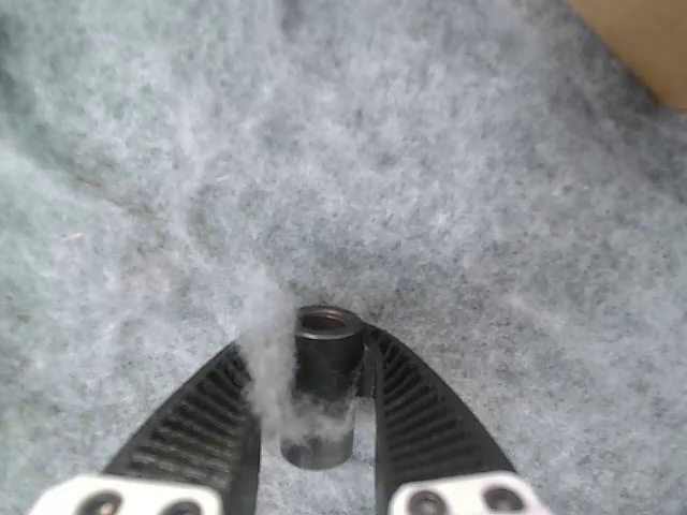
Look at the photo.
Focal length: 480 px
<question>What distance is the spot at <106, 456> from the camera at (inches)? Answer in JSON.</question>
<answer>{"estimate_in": 5.1}</answer>
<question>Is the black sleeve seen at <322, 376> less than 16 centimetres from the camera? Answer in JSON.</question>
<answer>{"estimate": true}</answer>
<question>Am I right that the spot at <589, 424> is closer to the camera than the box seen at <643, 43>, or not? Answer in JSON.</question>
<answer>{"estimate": false}</answer>
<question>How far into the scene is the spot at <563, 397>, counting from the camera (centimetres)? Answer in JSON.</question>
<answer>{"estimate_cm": 13.1}</answer>
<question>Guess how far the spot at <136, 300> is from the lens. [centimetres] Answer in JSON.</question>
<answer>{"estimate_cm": 11.8}</answer>
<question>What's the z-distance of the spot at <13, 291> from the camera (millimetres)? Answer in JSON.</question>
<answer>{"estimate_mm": 116}</answer>
